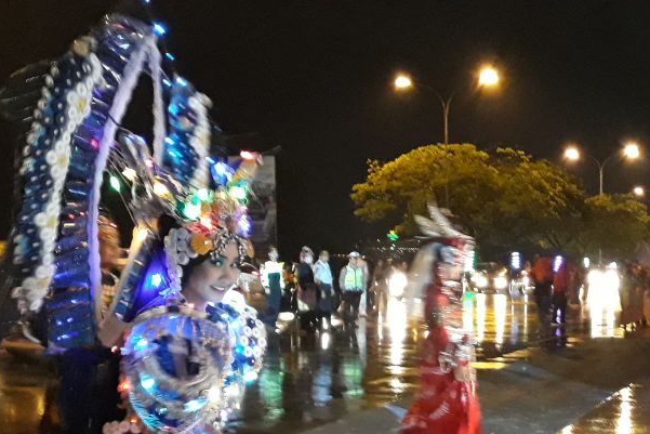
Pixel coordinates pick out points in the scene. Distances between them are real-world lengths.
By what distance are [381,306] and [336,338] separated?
368 inches

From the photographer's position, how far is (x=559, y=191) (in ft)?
145

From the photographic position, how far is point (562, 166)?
5525 centimetres

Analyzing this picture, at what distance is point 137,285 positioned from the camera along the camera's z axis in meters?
3.78

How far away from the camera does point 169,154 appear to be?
13.3 ft

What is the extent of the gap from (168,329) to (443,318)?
3730 millimetres

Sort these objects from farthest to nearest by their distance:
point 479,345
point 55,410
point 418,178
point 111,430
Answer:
1. point 418,178
2. point 479,345
3. point 55,410
4. point 111,430

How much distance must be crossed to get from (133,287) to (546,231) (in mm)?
46321

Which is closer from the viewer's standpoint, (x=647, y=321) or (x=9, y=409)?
(x=9, y=409)

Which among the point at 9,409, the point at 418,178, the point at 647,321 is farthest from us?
the point at 418,178

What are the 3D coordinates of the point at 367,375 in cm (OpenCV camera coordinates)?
(59, 220, 1408)

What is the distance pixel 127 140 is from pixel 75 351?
0.80 metres

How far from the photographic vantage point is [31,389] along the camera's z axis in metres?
12.6

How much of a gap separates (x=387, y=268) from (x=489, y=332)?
835cm

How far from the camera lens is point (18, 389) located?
41.1 feet

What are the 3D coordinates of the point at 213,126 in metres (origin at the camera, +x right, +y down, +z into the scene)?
(-0.44, -0.37, 4.22)

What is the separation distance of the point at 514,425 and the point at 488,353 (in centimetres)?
712

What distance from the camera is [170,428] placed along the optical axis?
12.0 feet

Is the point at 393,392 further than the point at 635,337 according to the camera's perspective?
No

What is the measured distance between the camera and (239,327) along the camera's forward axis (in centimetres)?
394

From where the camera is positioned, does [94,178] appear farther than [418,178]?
No

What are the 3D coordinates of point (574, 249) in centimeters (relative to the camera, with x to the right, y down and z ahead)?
(1479, 189, 5892)

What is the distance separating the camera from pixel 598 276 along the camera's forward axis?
39.6 m
